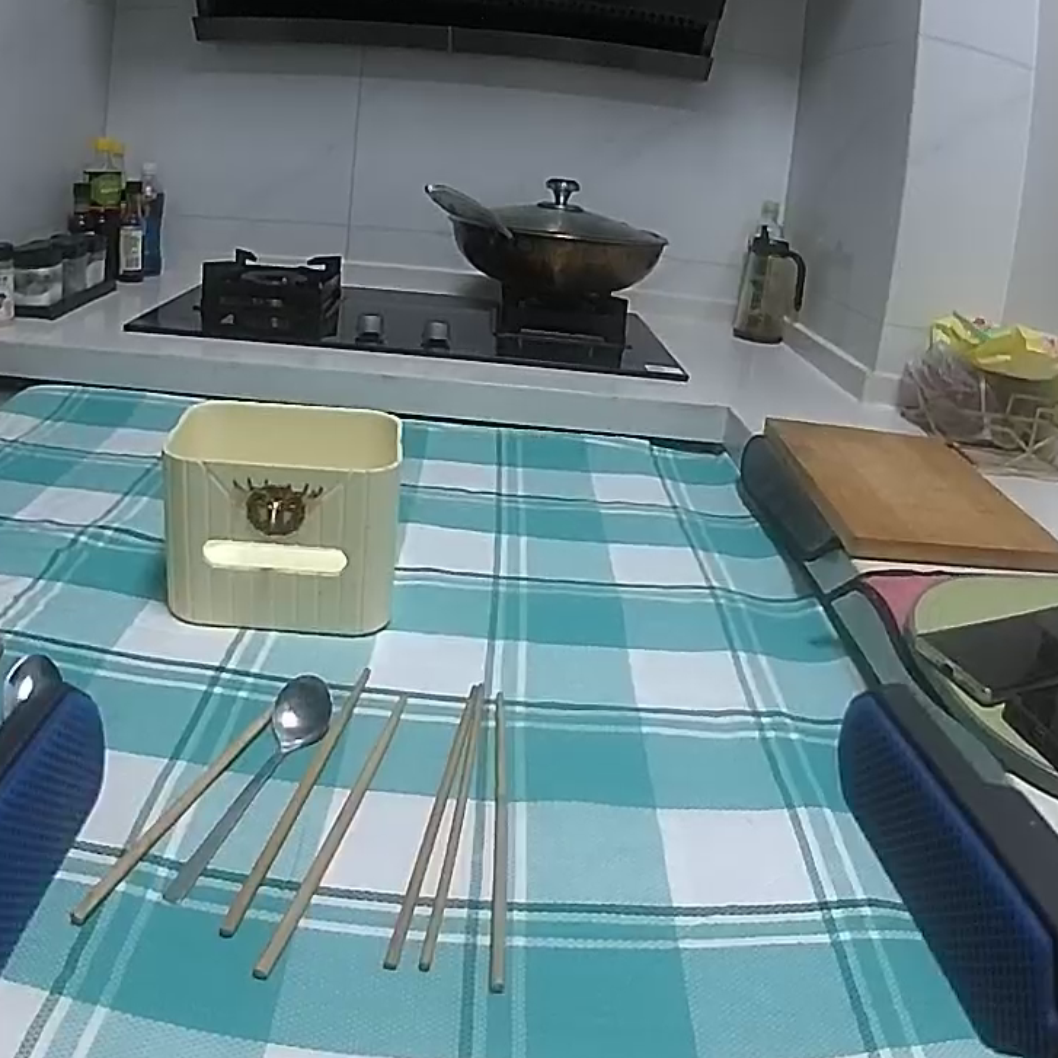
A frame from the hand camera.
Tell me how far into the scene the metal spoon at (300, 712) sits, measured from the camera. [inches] The metal spoon at (300, 712) has a depth from the camera of 19 inches.
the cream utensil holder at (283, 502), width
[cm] In reality, the cream utensil holder at (283, 502) is 16 centimetres wide.
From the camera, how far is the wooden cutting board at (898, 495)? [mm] Along the camera's viewing axis, the wooden cutting board at (898, 495) is 724 millimetres out.
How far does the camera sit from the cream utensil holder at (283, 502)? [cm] In this image, the depth of the cream utensil holder at (283, 502) is roughly 57 centimetres.
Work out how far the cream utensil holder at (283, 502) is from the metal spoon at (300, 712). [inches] Measured point to point, the cream utensil holder at (283, 502) and the metal spoon at (300, 712) are 6 inches apart.
